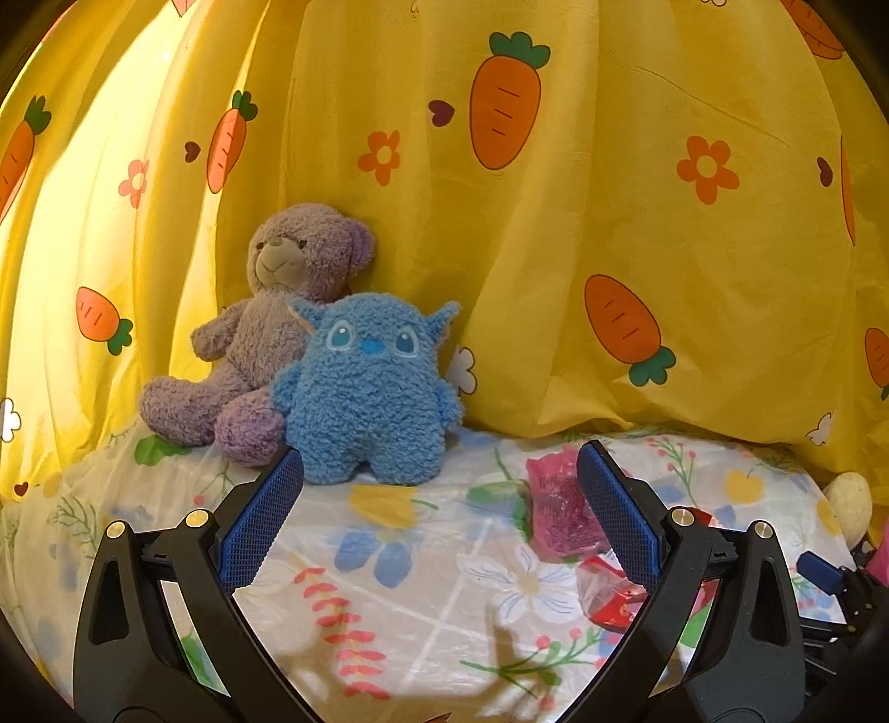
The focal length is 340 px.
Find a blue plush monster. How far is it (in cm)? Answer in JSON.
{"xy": [367, 395], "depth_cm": 31.0}
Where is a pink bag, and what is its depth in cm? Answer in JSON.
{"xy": [559, 515], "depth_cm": 23.8}
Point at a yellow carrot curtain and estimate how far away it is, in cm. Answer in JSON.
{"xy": [612, 195], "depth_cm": 31.7}
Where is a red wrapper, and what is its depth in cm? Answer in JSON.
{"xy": [612, 595], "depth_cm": 20.1}
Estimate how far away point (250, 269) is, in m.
0.42
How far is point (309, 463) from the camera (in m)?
0.30
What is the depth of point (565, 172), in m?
0.24
